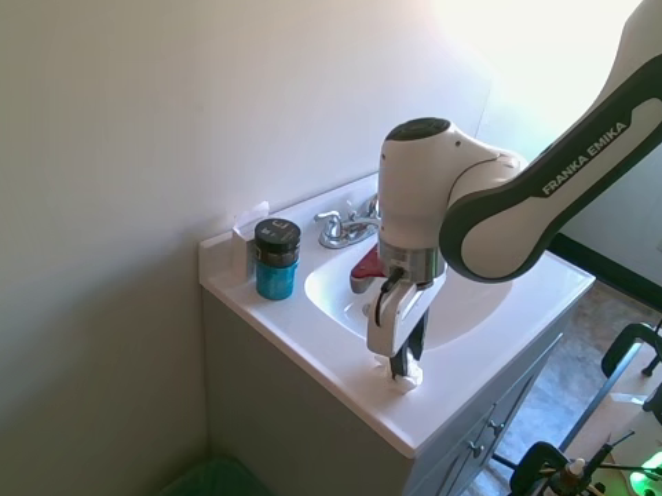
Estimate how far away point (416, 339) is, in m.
0.787
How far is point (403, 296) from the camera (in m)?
0.637
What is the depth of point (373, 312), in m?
0.635
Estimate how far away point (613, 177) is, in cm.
47.0
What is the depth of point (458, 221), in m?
0.516
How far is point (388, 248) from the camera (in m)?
0.639
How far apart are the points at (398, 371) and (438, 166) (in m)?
0.297
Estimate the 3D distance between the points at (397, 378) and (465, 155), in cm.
32.5
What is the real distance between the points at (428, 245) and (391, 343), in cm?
12.3
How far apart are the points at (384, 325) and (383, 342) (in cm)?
2.3
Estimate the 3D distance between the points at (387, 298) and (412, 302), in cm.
6.1
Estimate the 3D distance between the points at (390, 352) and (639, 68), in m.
0.370
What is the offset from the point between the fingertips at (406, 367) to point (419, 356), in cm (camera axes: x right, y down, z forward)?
2.0, -1.5, 1.2
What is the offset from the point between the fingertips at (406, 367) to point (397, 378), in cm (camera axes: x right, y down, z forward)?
-1.7, 1.3, -2.6
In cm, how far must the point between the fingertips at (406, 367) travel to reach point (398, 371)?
4.3
